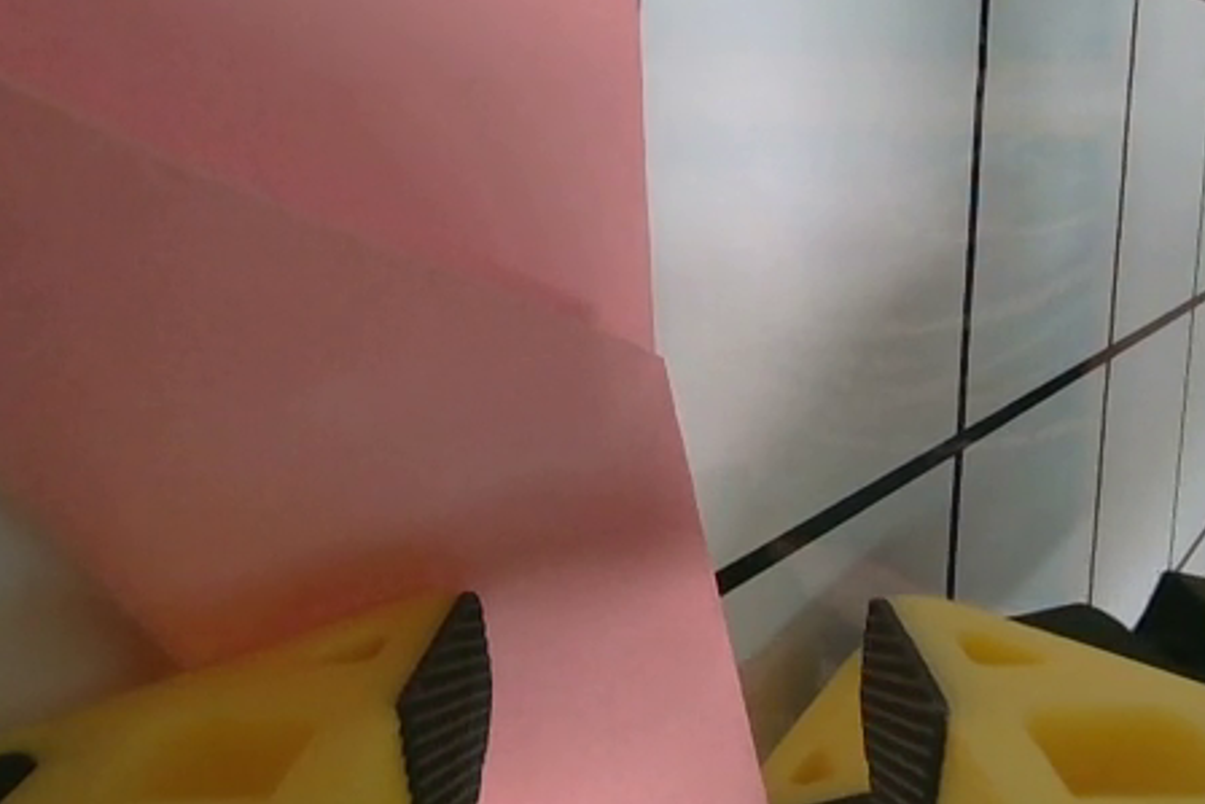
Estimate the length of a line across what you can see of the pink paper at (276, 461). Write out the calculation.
True size ≈ 3.6 cm
Opposite edges: (148, 625), (429, 267)
Size in pixels = √((429 - 148)² + (625 - 267)²) = 455 px
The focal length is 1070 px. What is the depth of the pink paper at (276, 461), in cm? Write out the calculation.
Distance = focal length × true size / size in pixels = 1070 × 3.6 / 455 = 8.5 cm
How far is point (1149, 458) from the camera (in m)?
0.329
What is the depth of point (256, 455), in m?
0.084
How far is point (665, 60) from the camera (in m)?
0.120
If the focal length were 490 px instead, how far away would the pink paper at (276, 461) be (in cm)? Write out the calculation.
Distance = focal length × true size / size in pixels = 490 × 3.6 / 455 = 3.9 cm
